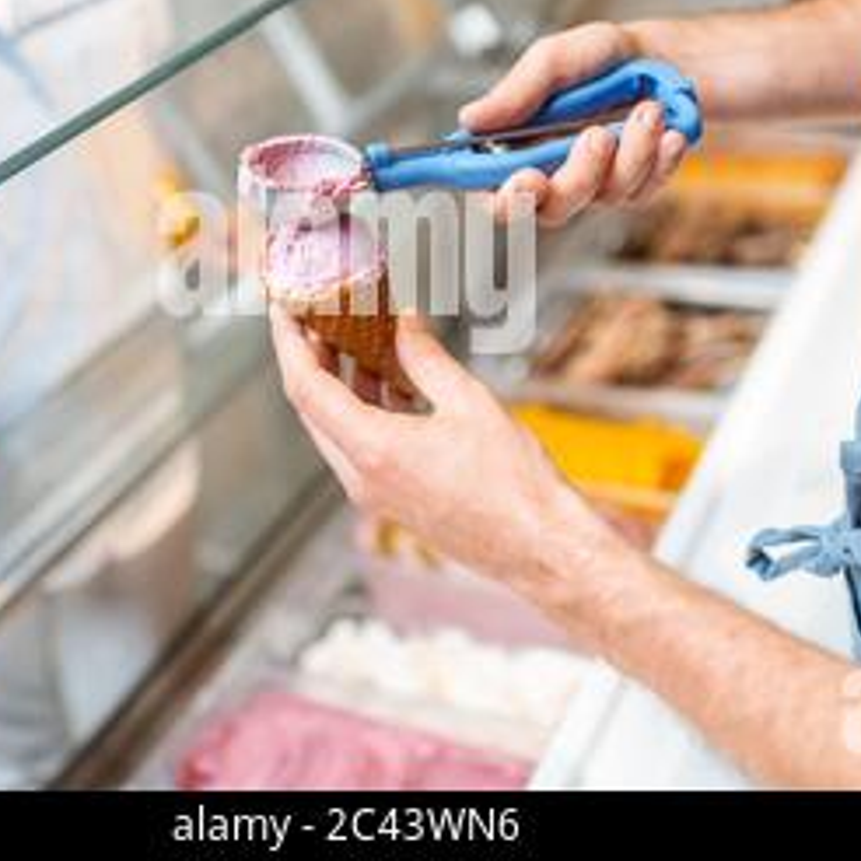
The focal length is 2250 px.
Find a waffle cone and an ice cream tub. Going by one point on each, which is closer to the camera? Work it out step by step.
Waffle cone: pixel (355, 323), depth ~ 96.5 cm
Ice cream tub: pixel (327, 750), depth ~ 129.5 cm
Compare the depths: 96.5 < 129.5
Closer to the camera: waffle cone
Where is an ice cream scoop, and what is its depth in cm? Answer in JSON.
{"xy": [460, 152], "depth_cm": 99.5}
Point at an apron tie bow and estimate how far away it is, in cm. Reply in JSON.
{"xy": [824, 551], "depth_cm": 99.4}
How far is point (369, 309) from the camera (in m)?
0.96
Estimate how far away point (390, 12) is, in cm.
167.3
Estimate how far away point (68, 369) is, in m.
1.40
